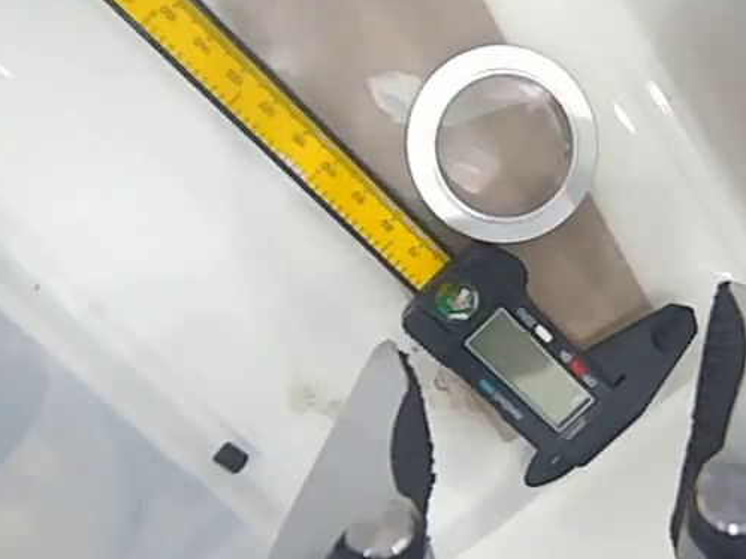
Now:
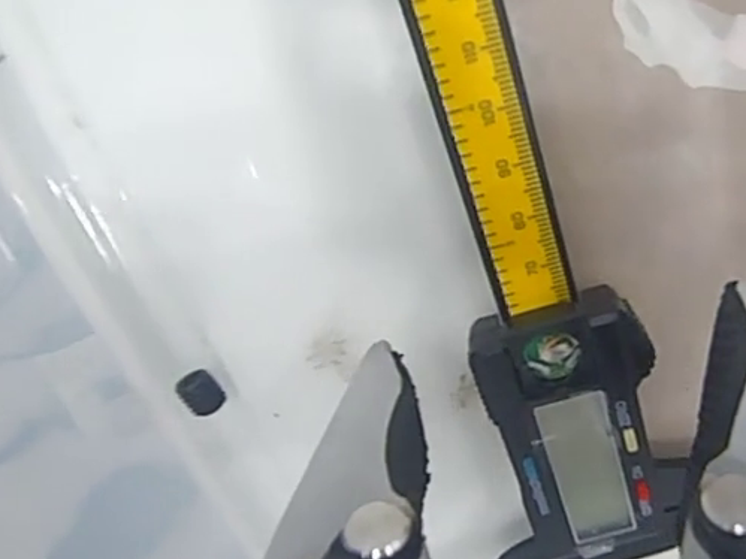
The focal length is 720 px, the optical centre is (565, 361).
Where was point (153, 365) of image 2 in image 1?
[196, 453]
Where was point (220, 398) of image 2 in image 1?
[244, 458]
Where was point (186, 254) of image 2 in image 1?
[186, 366]
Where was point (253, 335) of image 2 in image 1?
[254, 407]
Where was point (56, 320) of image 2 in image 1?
[120, 437]
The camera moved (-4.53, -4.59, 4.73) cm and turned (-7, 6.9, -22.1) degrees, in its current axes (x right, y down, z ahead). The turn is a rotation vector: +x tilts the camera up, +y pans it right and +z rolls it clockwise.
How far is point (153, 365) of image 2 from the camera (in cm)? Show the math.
Match in image 1: (196, 453)
Lens distortion: too large to triangulate
Estimated depth ≈ 14.3 cm
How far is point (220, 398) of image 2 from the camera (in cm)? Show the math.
Match in image 1: (244, 458)
Lens distortion: small
Corrected for the turn = (244, 458) rotated by (7, -6.9, 22.1) degrees = (138, 222)
Parallax in y = 222 − 398 = -176 px
Pixels from centre = 222 − 361 = -139 px
Depth = (focal length × move down − pixels from centre × move ahead) ÷ parallax = (720 × (-4.59) − (-139) × 4.73) ÷ (-176) = (-3304.8 − (-657.47)) ÷ (-176) = -2647.33 ÷ (-176) = 15.0 cm
